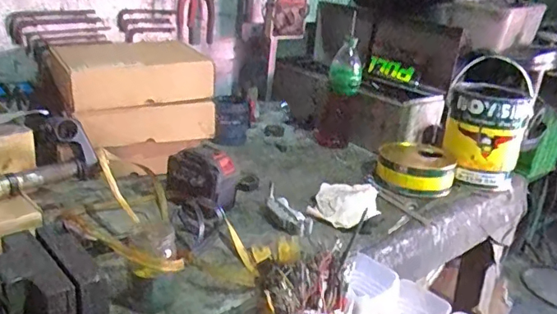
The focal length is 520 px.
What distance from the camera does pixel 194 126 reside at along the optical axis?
41.53 inches

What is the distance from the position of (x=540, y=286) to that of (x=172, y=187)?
1487 millimetres

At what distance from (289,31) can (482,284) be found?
80.1cm

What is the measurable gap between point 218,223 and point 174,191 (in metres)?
0.102

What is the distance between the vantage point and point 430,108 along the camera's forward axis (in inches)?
49.76

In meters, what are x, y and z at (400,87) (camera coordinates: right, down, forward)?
(0.329, -0.187, 1.395)

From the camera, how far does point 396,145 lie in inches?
45.42

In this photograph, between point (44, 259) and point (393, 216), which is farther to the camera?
point (393, 216)

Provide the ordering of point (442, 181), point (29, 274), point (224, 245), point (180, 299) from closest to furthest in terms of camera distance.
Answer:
1. point (29, 274)
2. point (180, 299)
3. point (224, 245)
4. point (442, 181)

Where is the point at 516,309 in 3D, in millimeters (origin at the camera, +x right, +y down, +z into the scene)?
(770, 493, 1673)

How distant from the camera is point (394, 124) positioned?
4.076ft

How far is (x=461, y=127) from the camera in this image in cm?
111.9

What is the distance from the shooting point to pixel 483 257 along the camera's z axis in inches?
48.58

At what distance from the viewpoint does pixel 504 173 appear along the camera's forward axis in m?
1.128

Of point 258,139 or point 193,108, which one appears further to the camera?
point 258,139

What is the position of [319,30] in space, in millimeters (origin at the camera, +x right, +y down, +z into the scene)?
(125, -390, 1587)

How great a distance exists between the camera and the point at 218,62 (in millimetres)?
1383

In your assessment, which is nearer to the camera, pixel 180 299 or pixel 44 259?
pixel 44 259

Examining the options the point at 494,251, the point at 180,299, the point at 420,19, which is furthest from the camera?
the point at 420,19

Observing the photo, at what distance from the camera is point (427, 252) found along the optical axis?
0.990 metres

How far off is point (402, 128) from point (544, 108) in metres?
0.534

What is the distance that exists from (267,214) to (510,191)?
0.595 meters

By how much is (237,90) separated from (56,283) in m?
1.059
